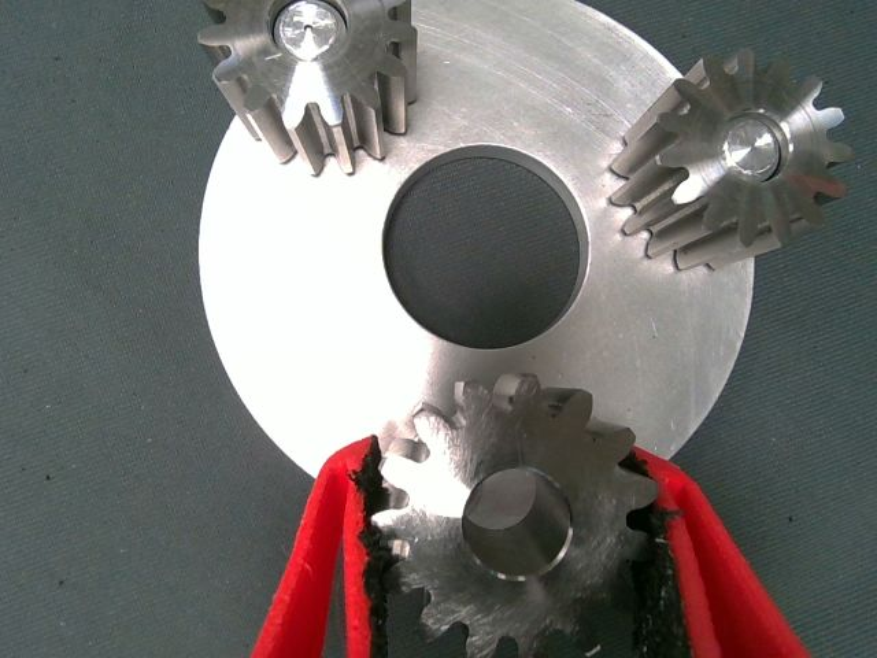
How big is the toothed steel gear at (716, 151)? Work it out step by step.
Physical size ≈ 4.1 cm
Endpoints: (659, 97), (803, 232)
Size in the image = √((803 - 659)² + (232 - 97)²) = 197 px
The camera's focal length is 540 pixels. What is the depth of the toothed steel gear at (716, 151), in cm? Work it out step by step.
Depth = focal length · physical size / size in the image = 540 · 4.1 / 197 = 11.2 cm
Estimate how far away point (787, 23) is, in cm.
14.6
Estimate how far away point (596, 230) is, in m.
0.131
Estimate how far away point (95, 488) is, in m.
0.124
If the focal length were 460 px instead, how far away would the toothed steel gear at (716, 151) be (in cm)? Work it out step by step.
Depth = focal length · physical size / size in the image = 460 · 4.1 / 197 = 9.6 cm
